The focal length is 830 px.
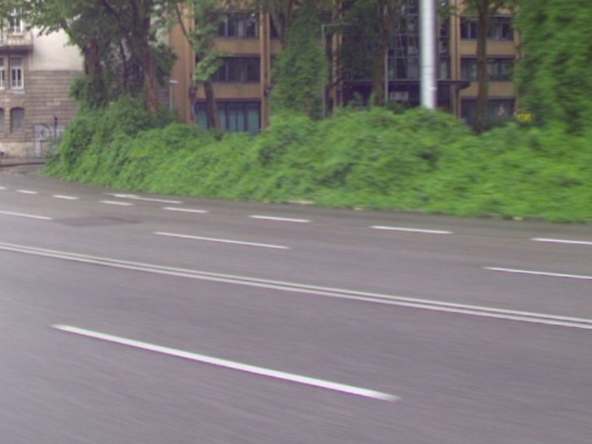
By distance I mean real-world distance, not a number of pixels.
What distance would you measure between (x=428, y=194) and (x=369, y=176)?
5.56 ft

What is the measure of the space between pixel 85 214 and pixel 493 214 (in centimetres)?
895

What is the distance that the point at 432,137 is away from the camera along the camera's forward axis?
21708 millimetres

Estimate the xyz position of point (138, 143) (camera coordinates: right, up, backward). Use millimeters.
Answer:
(-5736, 2748, -29699)

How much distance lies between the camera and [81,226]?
52.0ft

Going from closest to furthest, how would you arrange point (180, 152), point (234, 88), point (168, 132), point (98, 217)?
point (98, 217), point (180, 152), point (168, 132), point (234, 88)

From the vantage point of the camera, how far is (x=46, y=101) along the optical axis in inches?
2180

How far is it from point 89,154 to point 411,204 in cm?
1736

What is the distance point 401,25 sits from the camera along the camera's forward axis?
48.6 m

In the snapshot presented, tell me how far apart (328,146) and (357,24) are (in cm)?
3549

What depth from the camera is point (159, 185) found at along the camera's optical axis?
27.1m

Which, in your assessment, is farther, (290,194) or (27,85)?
(27,85)

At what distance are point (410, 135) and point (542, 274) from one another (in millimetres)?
11934

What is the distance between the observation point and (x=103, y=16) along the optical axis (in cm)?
3192

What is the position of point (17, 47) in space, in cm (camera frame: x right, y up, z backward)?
(-1913, 1162, -5411)

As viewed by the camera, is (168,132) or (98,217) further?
(168,132)

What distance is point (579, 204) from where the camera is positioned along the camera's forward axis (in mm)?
18362

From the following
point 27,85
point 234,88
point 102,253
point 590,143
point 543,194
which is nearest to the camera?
point 102,253

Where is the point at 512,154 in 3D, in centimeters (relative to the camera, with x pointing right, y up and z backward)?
(491, 158, -2055)

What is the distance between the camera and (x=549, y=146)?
67.3ft

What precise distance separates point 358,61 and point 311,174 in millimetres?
36159

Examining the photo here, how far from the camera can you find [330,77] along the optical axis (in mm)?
27238

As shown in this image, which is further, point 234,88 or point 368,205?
point 234,88
